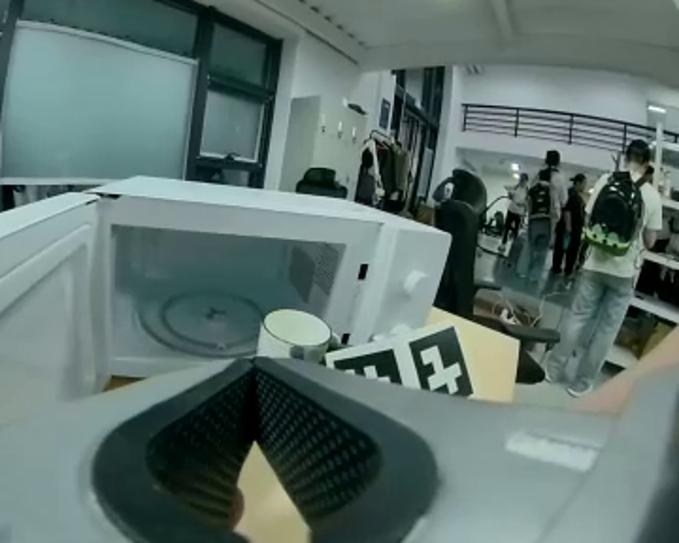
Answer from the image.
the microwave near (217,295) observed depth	506 mm
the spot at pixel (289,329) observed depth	324 mm
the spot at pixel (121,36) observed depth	1347 mm
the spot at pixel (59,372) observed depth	155 mm
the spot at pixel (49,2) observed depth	770 mm
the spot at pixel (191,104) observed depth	2040 mm
